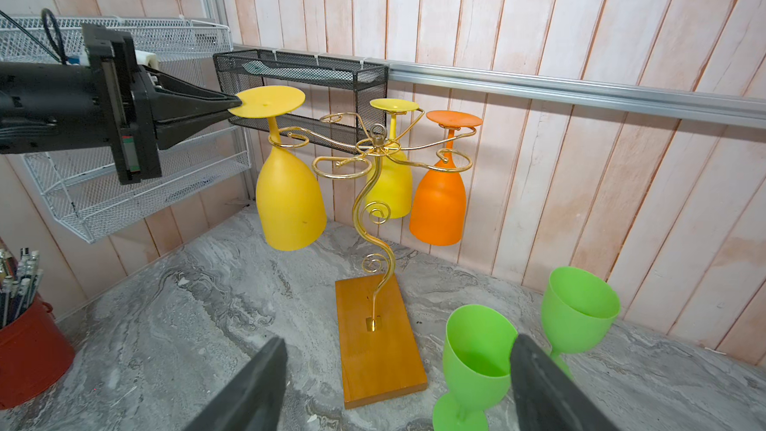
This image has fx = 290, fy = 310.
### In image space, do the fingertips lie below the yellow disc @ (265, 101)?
yes

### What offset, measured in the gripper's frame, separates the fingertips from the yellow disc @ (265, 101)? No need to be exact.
14cm to the left, 3cm up, 24cm forward

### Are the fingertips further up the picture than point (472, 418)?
yes

